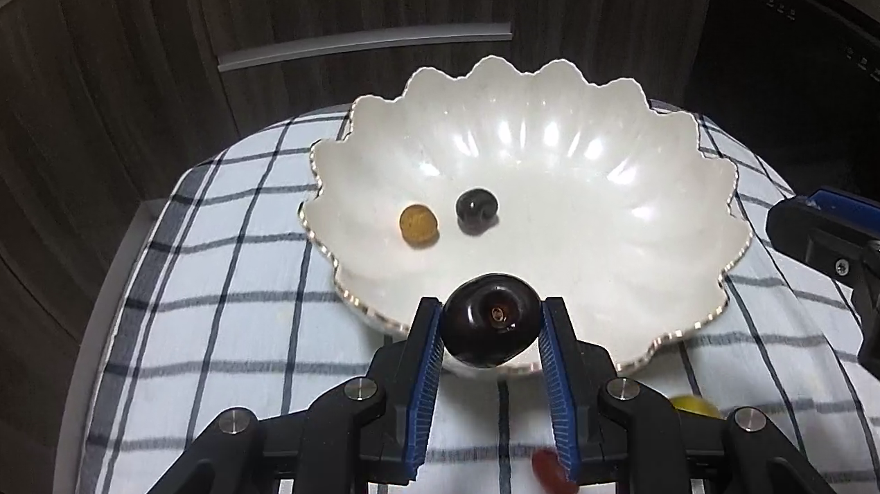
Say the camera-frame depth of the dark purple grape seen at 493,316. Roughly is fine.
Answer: I'd estimate 10cm.
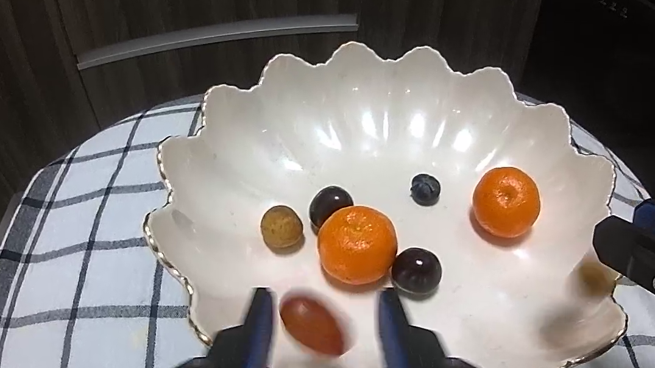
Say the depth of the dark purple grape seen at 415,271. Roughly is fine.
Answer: I'd estimate 19cm.
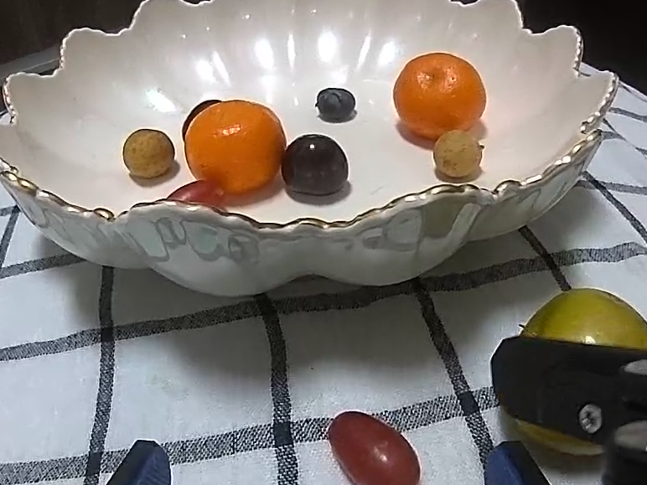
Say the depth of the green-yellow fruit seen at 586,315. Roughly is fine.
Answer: I'd estimate 12cm.
